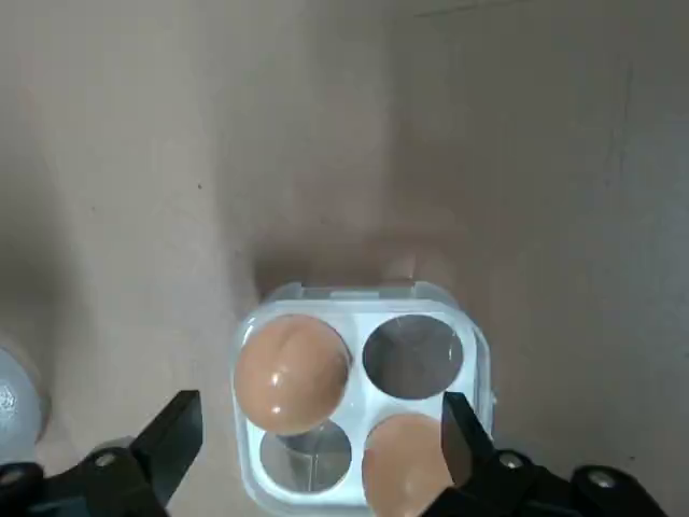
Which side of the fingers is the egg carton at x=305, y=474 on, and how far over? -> 1 cm left
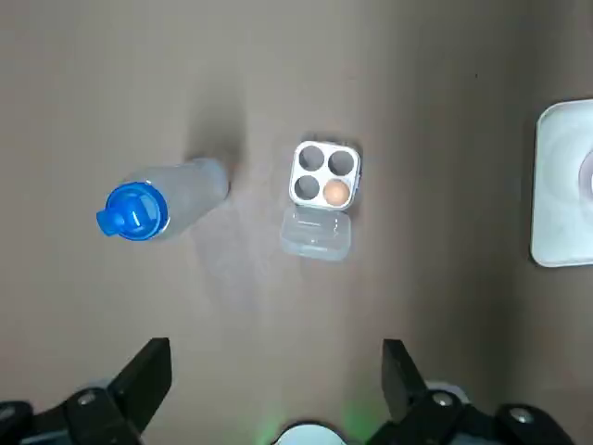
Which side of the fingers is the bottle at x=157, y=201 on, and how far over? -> 15 cm left
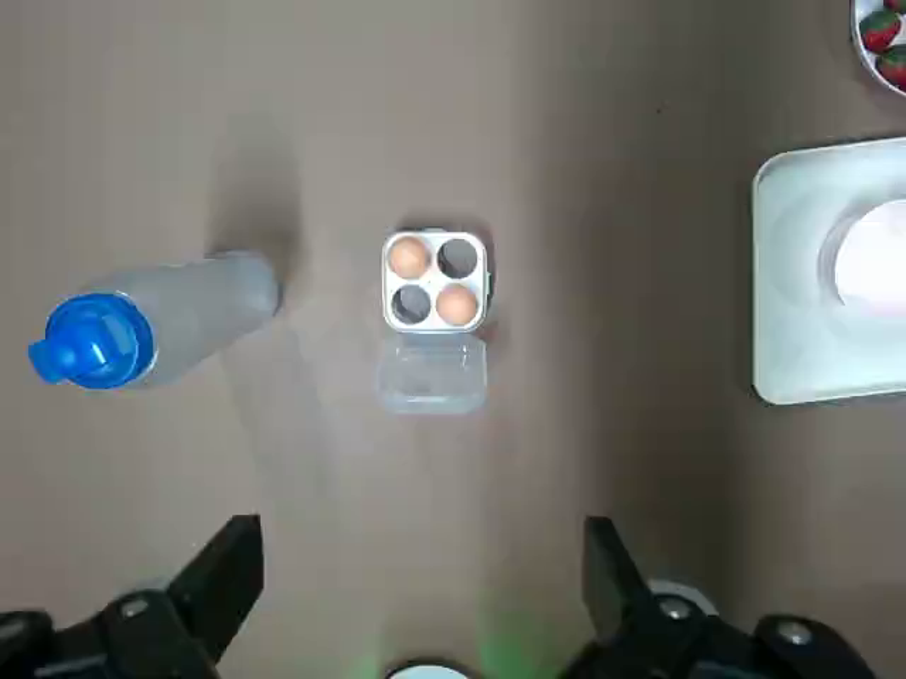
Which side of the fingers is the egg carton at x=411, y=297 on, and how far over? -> 4 cm left
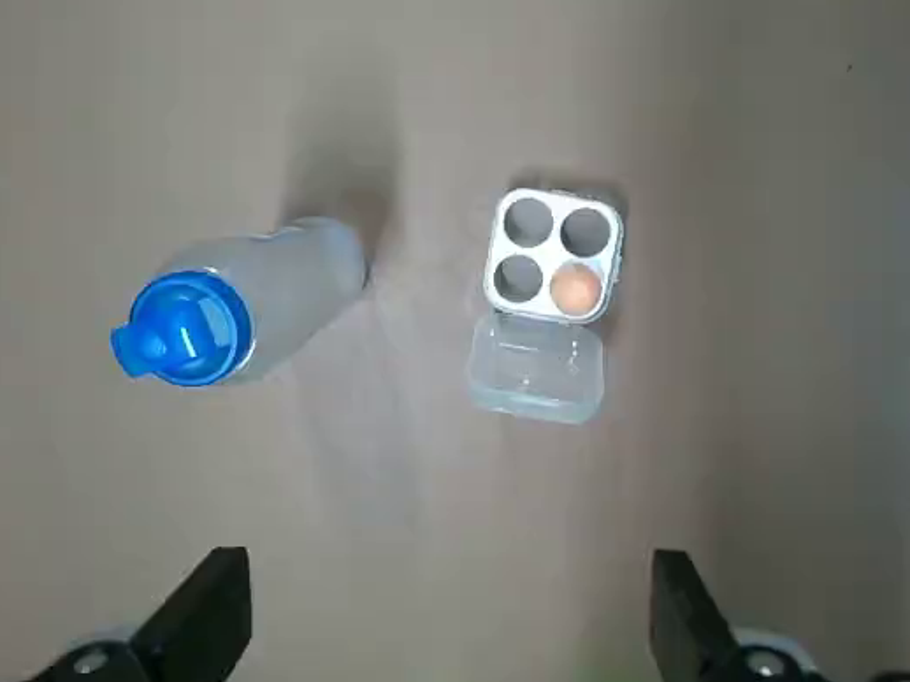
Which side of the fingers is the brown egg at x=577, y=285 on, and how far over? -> 7 cm right
